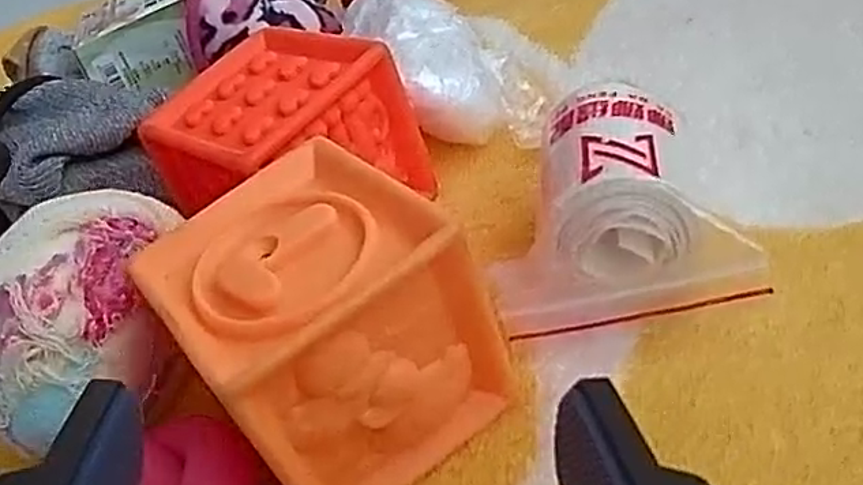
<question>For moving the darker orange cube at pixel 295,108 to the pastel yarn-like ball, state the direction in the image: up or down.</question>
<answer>down</answer>
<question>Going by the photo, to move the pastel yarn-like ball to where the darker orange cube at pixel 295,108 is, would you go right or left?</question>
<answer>right</answer>
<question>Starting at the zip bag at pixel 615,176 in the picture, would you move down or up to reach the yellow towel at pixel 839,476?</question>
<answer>down</answer>
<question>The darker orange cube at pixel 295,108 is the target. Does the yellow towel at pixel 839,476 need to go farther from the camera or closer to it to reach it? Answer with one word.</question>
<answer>farther</answer>
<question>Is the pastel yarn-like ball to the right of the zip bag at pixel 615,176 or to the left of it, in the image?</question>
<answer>left</answer>
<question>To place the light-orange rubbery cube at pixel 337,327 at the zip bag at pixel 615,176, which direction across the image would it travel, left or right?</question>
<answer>right</answer>
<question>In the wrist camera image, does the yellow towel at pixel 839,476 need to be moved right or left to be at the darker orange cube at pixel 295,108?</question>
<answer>left</answer>
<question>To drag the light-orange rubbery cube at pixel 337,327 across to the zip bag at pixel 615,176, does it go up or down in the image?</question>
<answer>up</answer>
